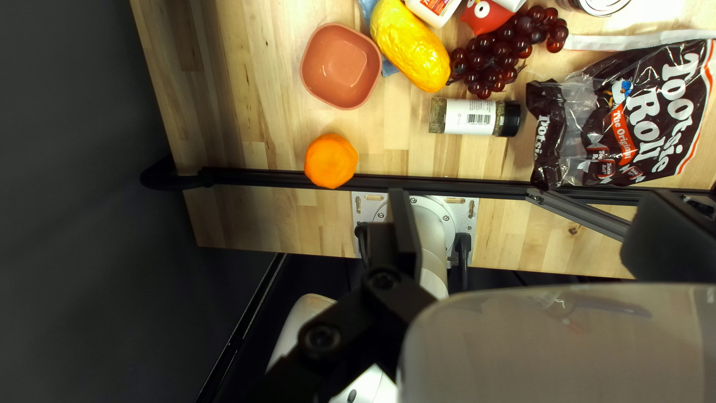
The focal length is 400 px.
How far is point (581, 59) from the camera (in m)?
0.461
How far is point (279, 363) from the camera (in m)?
0.090
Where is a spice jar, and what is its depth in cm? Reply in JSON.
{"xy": [470, 118], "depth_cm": 47.3}
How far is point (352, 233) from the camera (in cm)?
64.1
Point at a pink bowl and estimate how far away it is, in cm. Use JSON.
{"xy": [341, 67], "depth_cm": 50.2}
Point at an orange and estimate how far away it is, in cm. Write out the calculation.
Location: (331, 160)
Edge pixels: (324, 187), (337, 134)
Size in the image = sqrt((337 - 324)**2 + (187 - 134)**2) = 55 px
Real size ~ 7.2 cm
Depth = focal length * real size / size in the image = 400 * 7.2 / 55 = 52.4 cm
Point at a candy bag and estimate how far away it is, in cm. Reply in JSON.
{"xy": [634, 119], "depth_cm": 44.5}
